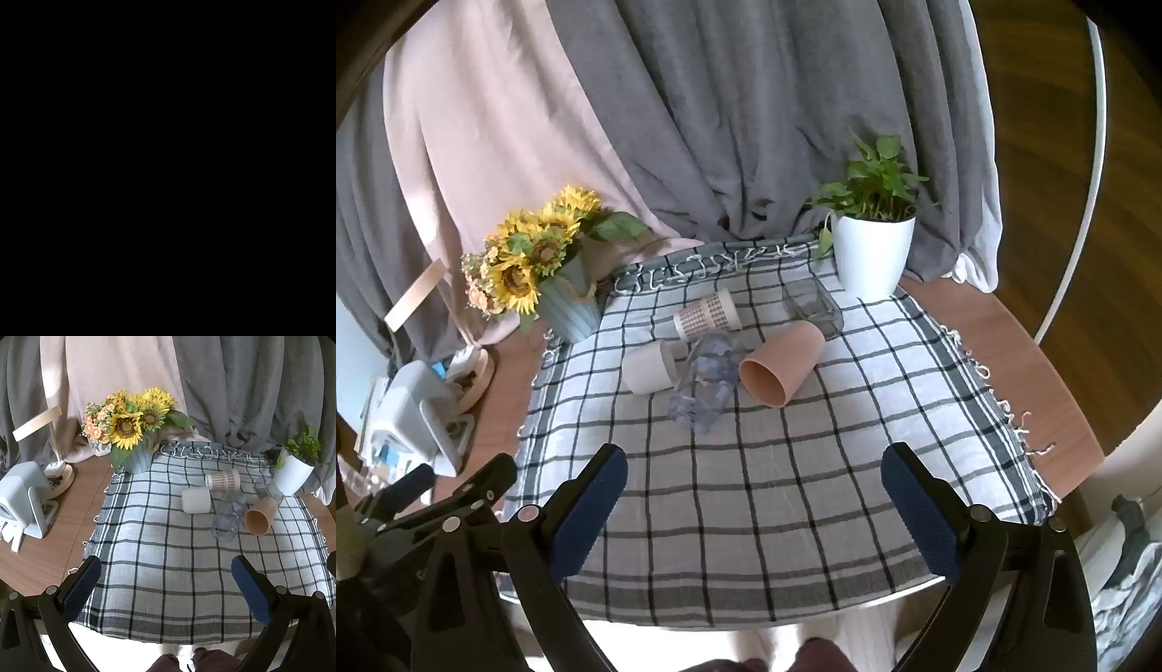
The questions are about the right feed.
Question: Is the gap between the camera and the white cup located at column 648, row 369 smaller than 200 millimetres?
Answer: No

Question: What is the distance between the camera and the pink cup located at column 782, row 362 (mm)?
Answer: 367

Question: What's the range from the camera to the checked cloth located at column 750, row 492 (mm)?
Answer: 329

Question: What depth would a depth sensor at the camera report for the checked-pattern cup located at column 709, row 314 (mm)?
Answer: 465

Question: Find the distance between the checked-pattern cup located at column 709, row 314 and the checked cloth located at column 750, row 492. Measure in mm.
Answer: 258

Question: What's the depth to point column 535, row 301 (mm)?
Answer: 380

